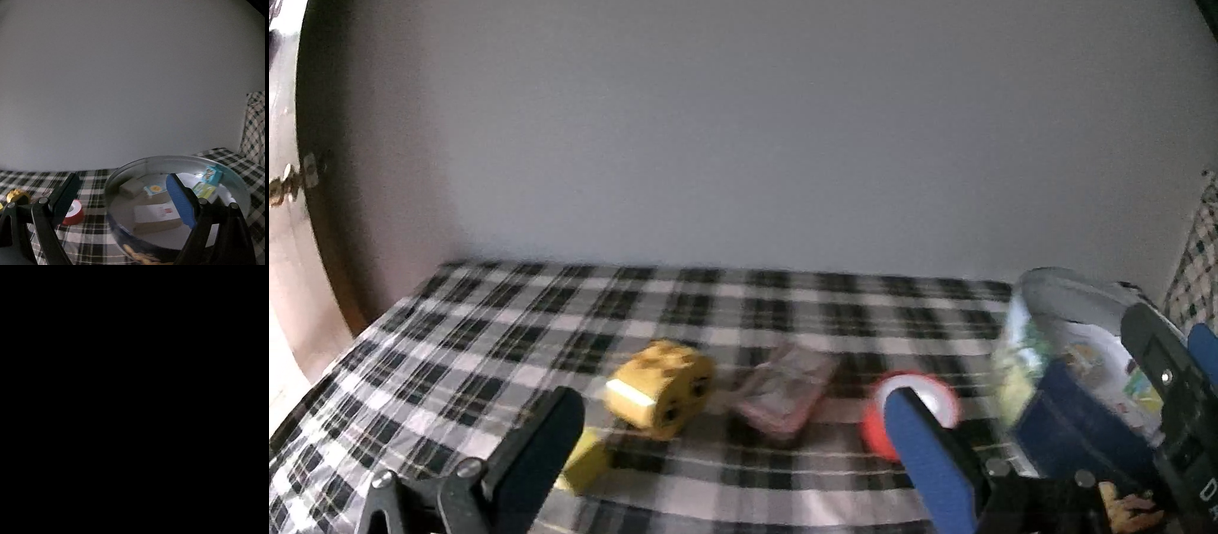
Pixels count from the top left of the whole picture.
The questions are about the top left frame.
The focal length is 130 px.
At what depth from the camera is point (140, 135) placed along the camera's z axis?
0.41 m

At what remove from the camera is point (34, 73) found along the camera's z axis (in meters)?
0.30

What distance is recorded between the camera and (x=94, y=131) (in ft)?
1.23

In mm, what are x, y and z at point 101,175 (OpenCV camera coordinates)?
(-94, 131, 356)

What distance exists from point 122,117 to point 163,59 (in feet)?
0.81

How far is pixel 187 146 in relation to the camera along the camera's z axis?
45.1 centimetres

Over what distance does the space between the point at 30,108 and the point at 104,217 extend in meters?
0.41

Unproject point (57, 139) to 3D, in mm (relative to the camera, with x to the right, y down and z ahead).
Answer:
(-243, 21, 357)

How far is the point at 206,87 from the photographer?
1.377 ft

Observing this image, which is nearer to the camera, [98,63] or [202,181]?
[202,181]

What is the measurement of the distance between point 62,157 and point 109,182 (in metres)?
0.24

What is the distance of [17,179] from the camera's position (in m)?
0.28

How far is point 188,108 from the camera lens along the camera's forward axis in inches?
16.55

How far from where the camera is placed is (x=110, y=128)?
1.255 feet

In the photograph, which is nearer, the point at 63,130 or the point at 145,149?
the point at 63,130

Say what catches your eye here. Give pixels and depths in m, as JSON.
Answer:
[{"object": "round tin", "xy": [177, 161], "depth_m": 0.315}]

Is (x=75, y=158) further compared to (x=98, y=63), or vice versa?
(x=75, y=158)
